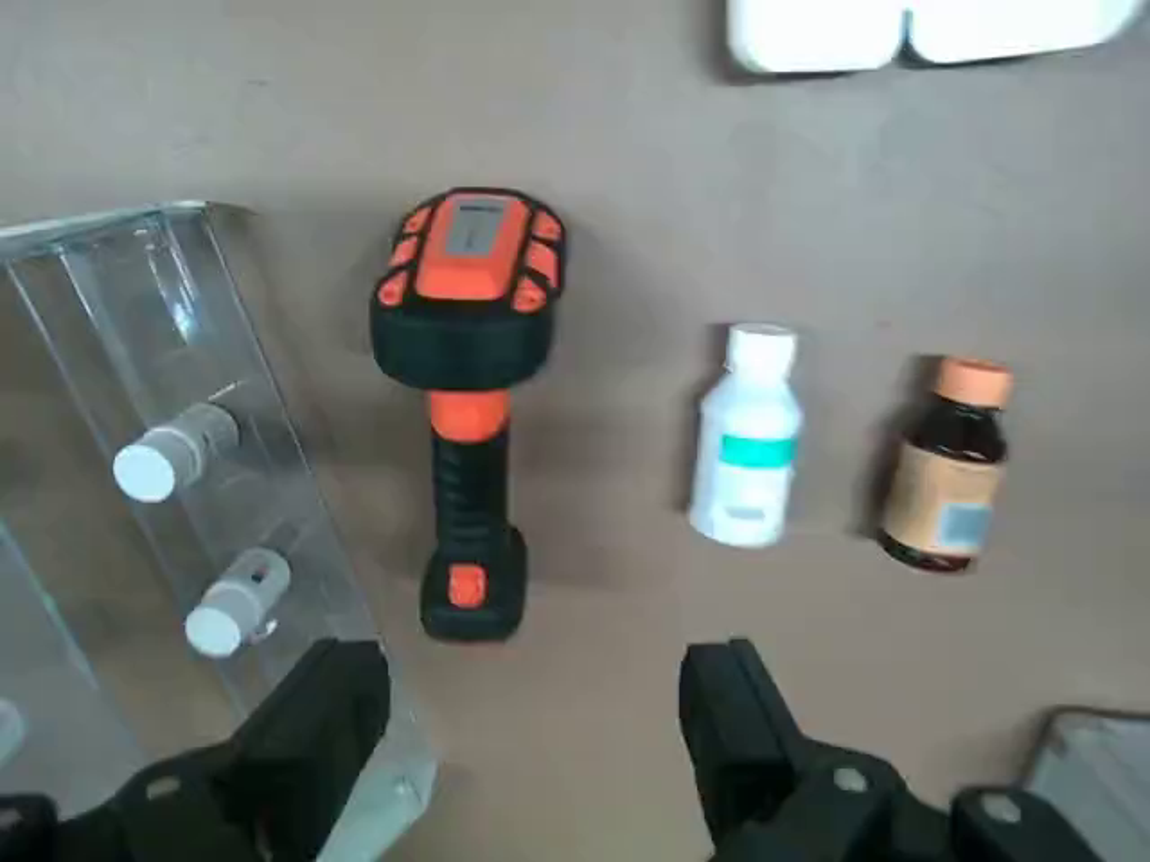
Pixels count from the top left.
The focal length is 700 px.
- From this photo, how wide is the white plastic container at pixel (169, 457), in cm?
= 3.0
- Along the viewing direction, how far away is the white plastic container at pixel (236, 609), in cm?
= 33.7
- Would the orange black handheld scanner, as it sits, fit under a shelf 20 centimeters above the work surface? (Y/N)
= Y
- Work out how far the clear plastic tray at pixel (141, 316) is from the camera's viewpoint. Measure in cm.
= 33.8
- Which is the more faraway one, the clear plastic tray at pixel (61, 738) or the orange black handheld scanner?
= clear plastic tray
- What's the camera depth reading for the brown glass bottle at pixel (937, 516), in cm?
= 32.5
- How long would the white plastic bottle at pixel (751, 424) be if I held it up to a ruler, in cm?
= 10.3
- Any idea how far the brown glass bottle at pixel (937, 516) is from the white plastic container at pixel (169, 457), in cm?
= 35.1
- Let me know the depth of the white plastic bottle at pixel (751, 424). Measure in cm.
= 31.1
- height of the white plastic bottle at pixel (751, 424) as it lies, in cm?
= 4.4
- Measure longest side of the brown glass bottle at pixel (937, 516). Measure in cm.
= 10.1
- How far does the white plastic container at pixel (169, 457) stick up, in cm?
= 6.0
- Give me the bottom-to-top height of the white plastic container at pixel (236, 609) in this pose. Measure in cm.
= 6.0
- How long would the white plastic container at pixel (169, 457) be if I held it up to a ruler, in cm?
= 6.2
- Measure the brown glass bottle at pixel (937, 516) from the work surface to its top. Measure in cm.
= 4.2
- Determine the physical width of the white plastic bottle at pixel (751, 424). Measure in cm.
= 4.4
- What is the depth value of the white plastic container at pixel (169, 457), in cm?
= 30.5
